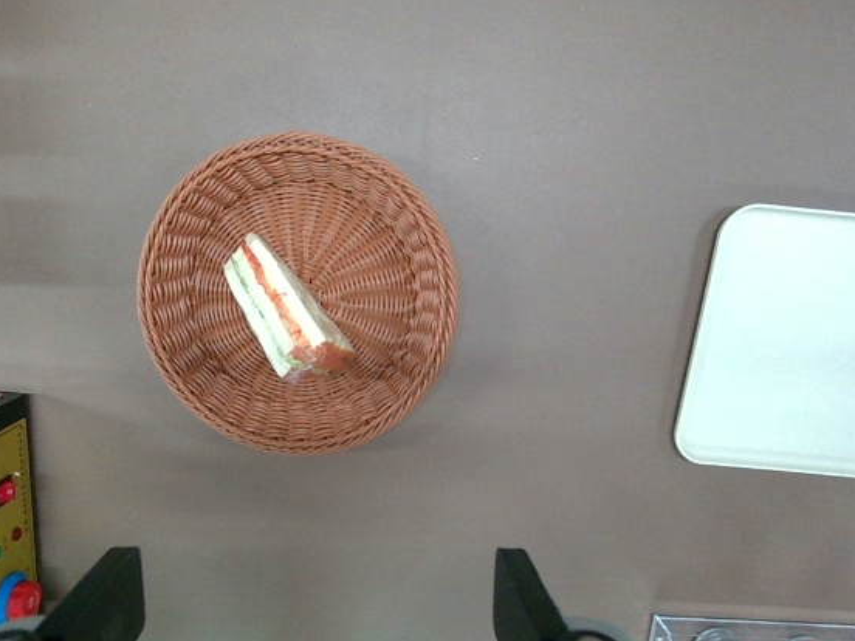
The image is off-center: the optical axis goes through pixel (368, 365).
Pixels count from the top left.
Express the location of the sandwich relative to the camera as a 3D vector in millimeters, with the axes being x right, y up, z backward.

(-70, 46, -503)

